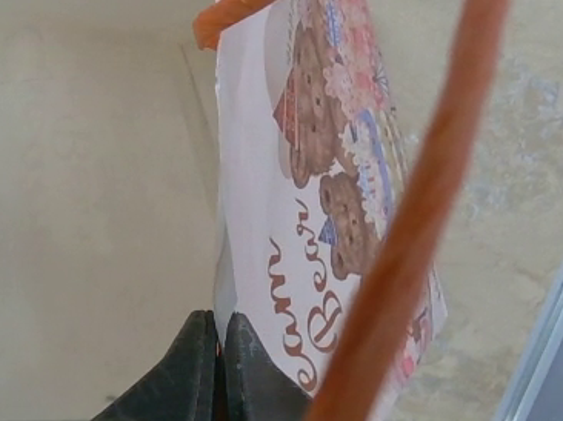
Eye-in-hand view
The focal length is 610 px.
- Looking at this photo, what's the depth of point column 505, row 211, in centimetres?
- 42.6 cm
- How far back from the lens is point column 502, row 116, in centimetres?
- 42.1 cm
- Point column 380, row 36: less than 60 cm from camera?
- yep
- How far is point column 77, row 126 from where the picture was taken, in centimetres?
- 35.9 cm
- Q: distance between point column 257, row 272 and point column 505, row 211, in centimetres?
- 32.0 cm
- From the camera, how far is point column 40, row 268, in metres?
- 0.351 m
